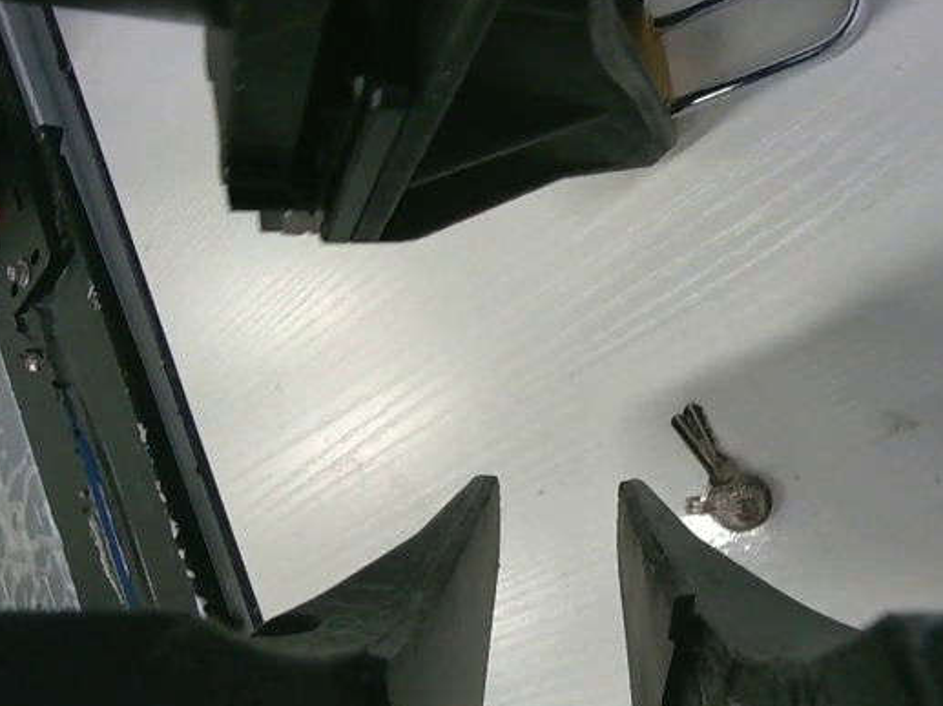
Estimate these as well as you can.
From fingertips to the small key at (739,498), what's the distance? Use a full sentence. The Euclidean distance from the gripper fingertips to the small key at (739,498) is 5.3cm.
